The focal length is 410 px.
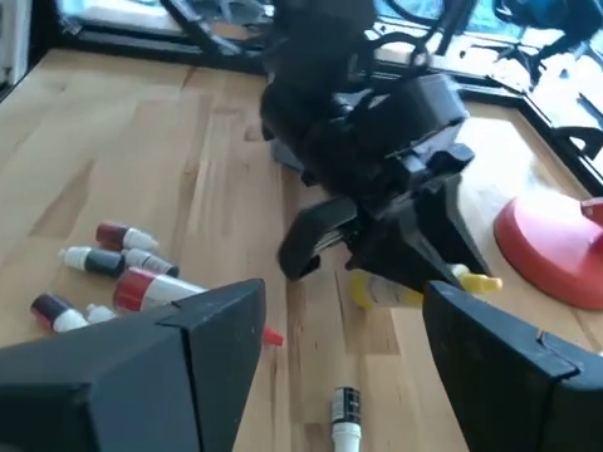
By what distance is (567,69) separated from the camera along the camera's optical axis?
10.453 feet

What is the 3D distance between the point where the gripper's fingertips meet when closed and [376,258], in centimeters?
15.8

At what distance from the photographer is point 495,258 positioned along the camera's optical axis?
40.7 cm

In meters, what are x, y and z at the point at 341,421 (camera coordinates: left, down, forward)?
(-0.025, 0.122, 0.254)

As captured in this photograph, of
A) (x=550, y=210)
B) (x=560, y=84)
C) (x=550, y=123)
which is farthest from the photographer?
(x=560, y=84)

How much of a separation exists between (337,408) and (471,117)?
1.711 ft

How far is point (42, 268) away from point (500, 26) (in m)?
3.296

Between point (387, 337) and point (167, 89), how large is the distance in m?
0.420

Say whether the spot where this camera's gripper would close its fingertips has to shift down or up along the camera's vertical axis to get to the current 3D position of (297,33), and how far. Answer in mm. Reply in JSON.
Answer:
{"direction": "up", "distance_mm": 131}

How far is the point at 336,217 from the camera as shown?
8.72 inches

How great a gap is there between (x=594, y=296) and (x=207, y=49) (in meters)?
0.560

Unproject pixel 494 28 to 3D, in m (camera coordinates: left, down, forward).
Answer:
(-1.361, -1.396, 2.828)

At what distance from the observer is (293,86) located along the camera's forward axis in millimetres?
266

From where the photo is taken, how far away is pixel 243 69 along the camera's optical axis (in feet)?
1.986

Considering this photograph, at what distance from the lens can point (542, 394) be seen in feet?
0.196

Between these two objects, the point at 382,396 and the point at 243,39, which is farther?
the point at 243,39

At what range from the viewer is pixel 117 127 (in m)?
0.460

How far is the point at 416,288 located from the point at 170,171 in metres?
0.280

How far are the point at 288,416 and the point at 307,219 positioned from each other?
0.138 metres

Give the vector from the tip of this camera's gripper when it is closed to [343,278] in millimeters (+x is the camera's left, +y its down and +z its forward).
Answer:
(-24, 27, 248)

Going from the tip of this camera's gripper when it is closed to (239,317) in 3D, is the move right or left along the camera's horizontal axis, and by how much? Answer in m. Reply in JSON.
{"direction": "left", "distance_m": 0.026}

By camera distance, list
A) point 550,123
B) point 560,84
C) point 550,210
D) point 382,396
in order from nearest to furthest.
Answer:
point 382,396 → point 550,210 → point 550,123 → point 560,84

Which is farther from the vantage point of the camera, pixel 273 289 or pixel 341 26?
pixel 273 289

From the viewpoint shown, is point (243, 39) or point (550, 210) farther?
point (243, 39)

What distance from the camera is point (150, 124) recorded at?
0.475m

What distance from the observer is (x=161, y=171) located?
0.420 meters

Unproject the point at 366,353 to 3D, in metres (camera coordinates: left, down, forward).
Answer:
(-0.049, 0.097, 0.308)
